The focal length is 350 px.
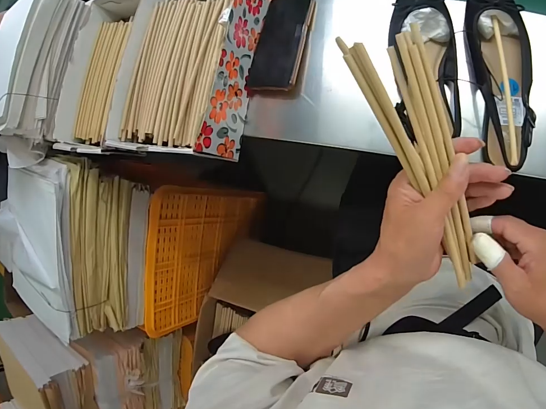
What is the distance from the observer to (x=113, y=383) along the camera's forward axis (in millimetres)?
829

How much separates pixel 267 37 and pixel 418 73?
305 millimetres

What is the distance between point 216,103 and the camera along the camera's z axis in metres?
0.430

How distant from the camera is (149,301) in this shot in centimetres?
85.1

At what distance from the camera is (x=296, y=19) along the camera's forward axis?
0.464 metres

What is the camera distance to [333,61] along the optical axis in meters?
1.447

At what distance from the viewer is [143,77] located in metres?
0.515

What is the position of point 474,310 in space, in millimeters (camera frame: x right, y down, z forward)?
(254, 147, 383)

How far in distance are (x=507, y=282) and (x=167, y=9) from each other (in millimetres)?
624

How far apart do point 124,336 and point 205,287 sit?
0.315 m

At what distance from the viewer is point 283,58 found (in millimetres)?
458

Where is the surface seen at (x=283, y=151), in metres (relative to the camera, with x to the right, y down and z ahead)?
(0.036, -0.195, 1.263)

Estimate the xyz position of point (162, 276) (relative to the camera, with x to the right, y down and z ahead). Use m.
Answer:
(-0.303, 0.193, 0.886)

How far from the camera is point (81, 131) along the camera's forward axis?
24.95 inches

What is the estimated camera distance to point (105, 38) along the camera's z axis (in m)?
0.624
